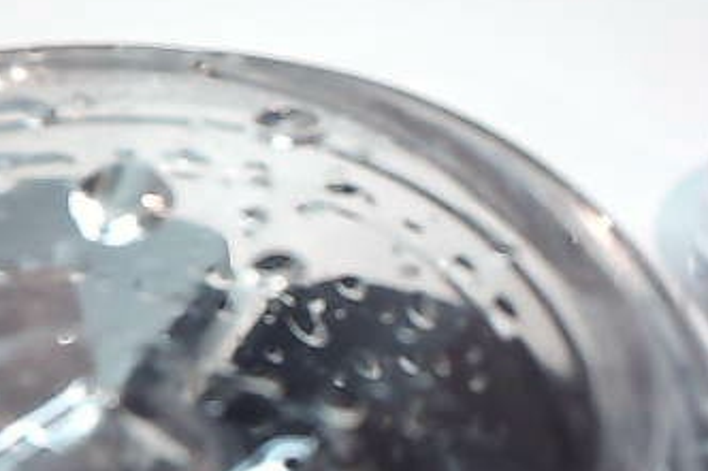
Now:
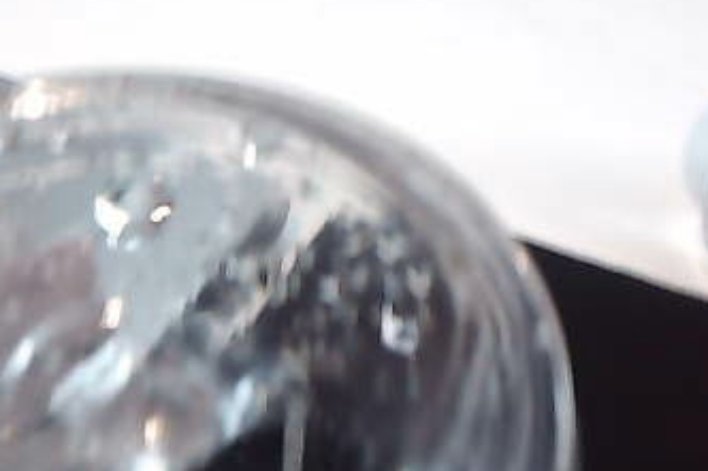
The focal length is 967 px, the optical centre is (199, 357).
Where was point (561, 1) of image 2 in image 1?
[521, 77]
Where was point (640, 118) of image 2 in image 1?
[608, 193]
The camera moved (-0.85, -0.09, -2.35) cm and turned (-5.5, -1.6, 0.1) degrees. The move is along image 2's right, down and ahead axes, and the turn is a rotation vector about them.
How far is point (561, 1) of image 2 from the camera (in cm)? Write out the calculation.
Same point in image 1: (521, 77)
Lens distortion: small
Corrected for the turn = (521, 77) rotated by (5.5, 1.6, -0.1) degrees = (562, -31)
Parallax in y = -31 − 1 = -32 px
Pixels from centre = -31 − 357 = -388 px
Depth = (focal length × move down − pixels from centre × move ahead) ÷ parallax = (967 × (-0.09) − (-388) × (-2.35)) ÷ (-32) = (-87.03 − 911.8) ÷ (-32) = -998.83 ÷ (-32) = 31.2 cm
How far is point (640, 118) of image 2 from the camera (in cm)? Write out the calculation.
Same point in image 1: (608, 193)
Lens distortion: small
Corrected for the turn = (608, 193) rotated by (5.5, 1.6, -0.1) degrees = (649, 92)
Parallax in y = 92 − 118 = -26 px
Pixels from centre = 92 − 357 = -265 px
Depth = (focal length × move down − pixels from centre × move ahead) ÷ parallax = (967 × (-0.09) − (-265) × (-2.35)) ÷ (-26) = (-87.03 − 622.75) ÷ (-26) = -709.78 ÷ (-26) = 27.3 cm
